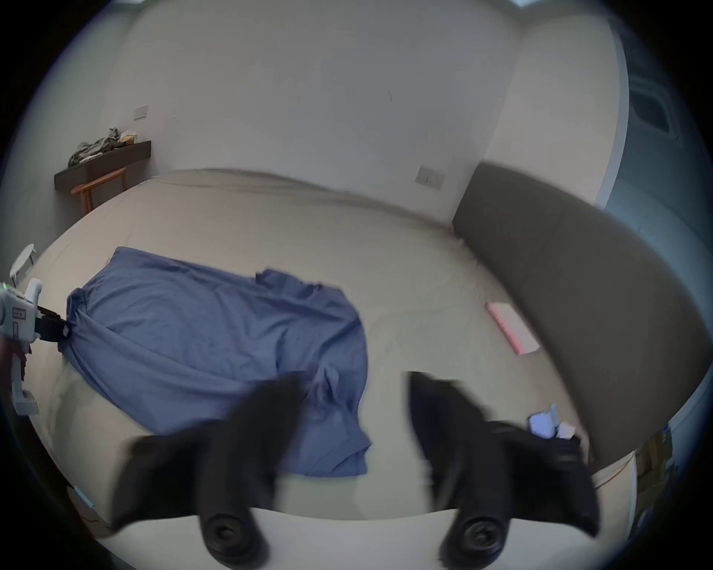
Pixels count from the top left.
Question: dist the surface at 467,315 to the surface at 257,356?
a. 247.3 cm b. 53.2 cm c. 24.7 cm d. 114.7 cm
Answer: b. 53.2 cm

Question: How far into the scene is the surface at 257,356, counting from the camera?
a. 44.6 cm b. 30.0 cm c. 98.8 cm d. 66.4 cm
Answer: b. 30.0 cm

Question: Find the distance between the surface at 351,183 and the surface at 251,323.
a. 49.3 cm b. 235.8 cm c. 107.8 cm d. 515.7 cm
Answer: c. 107.8 cm

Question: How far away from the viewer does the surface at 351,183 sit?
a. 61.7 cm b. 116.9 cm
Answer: b. 116.9 cm

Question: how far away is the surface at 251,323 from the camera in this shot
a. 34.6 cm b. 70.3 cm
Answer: a. 34.6 cm

